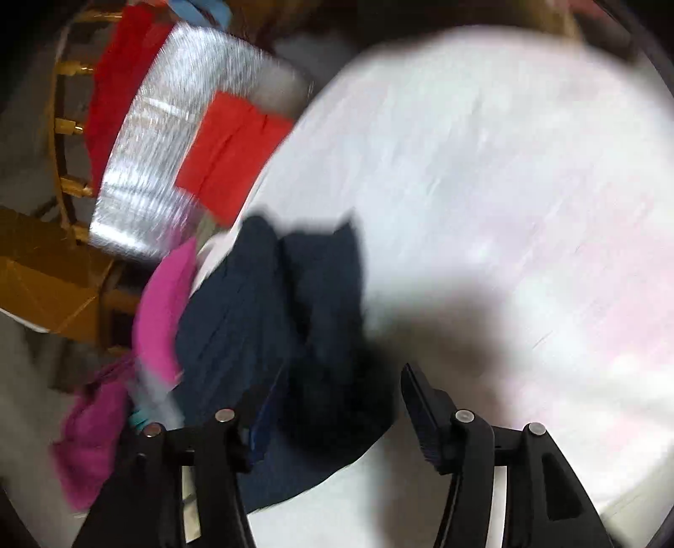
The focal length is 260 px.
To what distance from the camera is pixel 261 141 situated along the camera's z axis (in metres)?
0.620

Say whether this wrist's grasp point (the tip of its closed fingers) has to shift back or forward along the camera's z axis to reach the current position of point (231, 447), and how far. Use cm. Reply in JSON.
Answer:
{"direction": "back", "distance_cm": 6.4}

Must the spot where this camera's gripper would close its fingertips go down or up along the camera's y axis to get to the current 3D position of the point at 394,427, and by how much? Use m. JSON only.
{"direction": "down", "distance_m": 0.043}

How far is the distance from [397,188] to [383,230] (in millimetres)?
41

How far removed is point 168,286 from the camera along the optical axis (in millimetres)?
548

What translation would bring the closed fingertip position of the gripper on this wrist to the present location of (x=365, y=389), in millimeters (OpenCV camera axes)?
(15, 24, 30)

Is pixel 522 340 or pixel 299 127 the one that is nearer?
pixel 522 340

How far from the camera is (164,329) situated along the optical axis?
547mm

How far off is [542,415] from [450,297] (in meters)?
0.082

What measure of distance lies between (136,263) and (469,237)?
4.098ft

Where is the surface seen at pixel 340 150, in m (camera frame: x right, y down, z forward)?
(-0.001, -0.188, 0.298)

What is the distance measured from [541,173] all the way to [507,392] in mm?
126

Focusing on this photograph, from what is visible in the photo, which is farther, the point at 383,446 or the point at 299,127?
the point at 299,127

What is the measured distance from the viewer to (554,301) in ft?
0.305

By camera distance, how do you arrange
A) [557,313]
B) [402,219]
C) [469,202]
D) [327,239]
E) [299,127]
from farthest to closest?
[299,127] → [327,239] → [402,219] → [469,202] → [557,313]

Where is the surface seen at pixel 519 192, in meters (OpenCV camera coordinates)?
(0.106, -0.062, 0.118)

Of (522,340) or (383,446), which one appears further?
(383,446)

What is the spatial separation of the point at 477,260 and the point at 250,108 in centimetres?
82.8

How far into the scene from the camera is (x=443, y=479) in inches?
4.12

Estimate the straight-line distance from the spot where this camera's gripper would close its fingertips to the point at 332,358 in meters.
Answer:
0.041

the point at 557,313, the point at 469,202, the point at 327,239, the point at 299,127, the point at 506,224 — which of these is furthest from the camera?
the point at 299,127

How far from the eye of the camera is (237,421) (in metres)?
0.072

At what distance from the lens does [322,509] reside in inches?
6.23

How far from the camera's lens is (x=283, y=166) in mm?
456

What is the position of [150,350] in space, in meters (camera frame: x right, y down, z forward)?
(-0.500, 0.144, 0.533)

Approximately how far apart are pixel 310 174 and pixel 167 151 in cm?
75.7

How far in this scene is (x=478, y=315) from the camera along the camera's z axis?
0.122 m
